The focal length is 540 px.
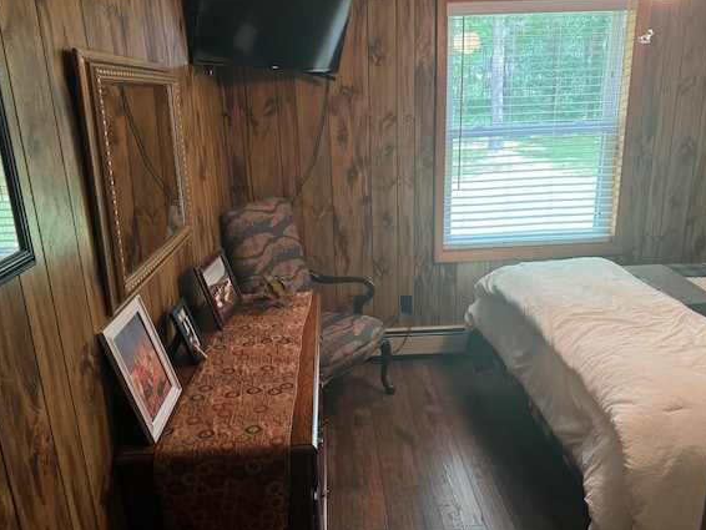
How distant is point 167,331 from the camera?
5.94 feet

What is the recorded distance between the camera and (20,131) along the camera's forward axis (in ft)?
3.15

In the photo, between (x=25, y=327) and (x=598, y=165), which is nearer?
(x=25, y=327)

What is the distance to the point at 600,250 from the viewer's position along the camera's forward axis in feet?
11.2

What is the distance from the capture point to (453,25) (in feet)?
9.79

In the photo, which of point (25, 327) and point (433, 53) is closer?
point (25, 327)

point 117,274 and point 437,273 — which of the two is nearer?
point 117,274

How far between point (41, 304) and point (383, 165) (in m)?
2.37

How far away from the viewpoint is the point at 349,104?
305 centimetres

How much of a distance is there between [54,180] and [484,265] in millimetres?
2718

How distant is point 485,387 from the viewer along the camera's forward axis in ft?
10.3

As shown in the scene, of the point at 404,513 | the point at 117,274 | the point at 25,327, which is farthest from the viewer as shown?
the point at 404,513

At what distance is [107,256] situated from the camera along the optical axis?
1299 millimetres

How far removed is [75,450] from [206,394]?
0.46 meters

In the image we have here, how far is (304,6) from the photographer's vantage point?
2.50 meters

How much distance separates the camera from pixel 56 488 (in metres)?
1.05

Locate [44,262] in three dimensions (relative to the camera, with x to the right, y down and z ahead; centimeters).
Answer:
(-58, 0, 103)

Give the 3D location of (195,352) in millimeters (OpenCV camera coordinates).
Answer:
(-513, 283, 1772)

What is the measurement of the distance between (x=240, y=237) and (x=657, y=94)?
2.53m

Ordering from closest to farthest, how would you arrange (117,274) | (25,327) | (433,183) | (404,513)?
(25,327) → (117,274) → (404,513) → (433,183)

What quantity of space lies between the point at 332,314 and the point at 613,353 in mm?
1564

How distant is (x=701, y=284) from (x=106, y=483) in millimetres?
2569

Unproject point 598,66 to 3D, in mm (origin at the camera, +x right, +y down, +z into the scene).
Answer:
(1401, -1134, 3088)
